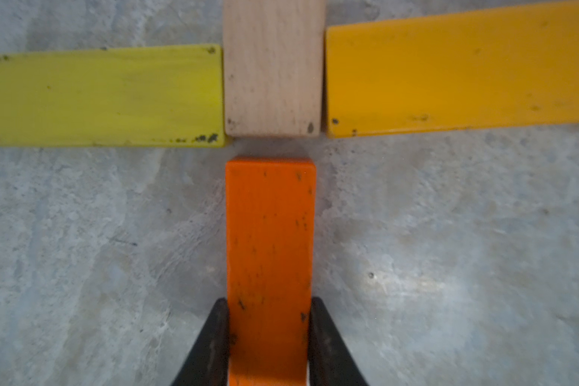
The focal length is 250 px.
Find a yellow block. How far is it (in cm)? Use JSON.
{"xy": [537, 63], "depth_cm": 6.5}
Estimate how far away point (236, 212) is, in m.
0.082
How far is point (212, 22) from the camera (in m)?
0.086
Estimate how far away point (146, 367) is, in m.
0.114
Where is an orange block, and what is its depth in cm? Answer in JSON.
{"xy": [270, 187], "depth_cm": 7.9}
